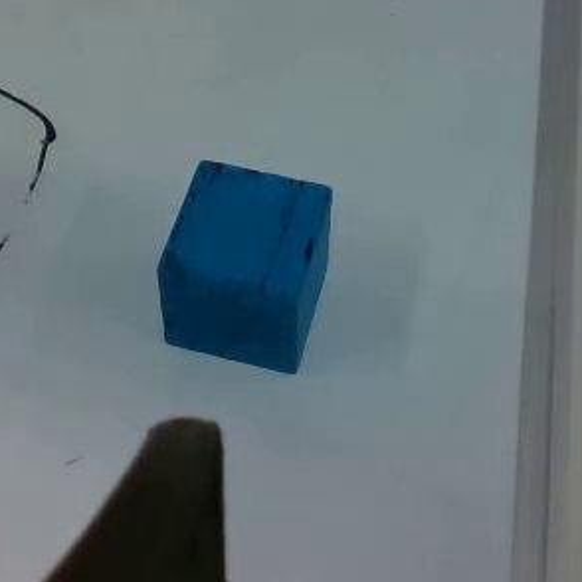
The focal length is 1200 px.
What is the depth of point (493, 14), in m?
0.540
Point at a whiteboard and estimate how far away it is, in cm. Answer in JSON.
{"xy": [387, 72], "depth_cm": 51.7}
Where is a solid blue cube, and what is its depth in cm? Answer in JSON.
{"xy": [242, 272], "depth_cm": 39.1}
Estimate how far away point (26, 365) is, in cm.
42.6
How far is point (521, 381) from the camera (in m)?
0.420
